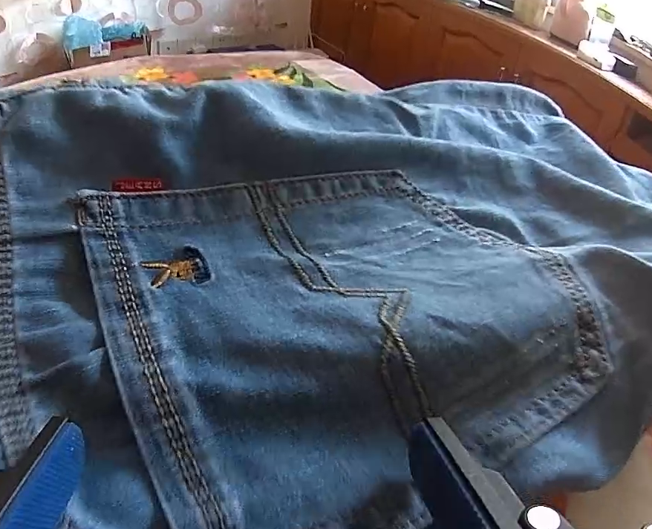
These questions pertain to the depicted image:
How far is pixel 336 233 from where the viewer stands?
0.166 m

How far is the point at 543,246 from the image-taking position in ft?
0.612

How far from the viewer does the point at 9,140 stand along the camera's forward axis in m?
0.136

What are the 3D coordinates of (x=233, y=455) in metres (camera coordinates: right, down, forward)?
(-0.021, 0.046, 0.103)

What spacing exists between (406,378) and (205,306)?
0.060 metres

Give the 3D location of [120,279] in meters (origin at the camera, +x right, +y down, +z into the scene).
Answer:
(-0.062, 0.004, 0.130)

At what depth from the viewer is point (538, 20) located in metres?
1.280

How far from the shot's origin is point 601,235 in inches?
8.00

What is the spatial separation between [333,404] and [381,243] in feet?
0.231

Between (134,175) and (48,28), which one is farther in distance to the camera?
(48,28)

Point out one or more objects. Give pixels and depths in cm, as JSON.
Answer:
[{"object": "blue jeans", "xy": [257, 290], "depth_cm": 13.8}]

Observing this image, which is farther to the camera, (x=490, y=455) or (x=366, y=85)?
(x=366, y=85)

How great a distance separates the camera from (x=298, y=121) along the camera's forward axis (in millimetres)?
187

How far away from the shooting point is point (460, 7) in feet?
4.181

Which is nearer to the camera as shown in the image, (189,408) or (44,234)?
(189,408)

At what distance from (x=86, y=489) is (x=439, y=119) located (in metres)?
0.239

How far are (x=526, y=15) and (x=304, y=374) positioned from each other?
5.434ft

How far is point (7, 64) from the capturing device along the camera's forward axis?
4.116ft
